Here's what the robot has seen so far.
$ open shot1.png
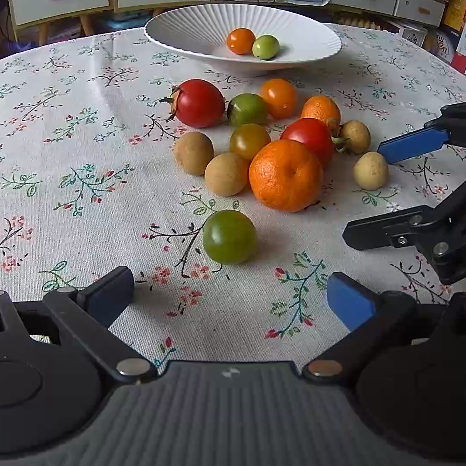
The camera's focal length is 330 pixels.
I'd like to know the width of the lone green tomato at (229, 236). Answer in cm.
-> 3 cm
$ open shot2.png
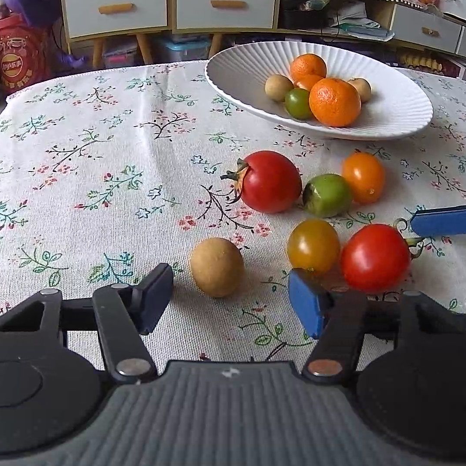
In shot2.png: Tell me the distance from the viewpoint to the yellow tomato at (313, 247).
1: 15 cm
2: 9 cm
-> 1
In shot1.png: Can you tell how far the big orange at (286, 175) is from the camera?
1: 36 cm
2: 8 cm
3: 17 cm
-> 3
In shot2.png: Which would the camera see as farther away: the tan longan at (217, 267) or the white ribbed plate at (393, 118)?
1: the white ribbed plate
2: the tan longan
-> 1
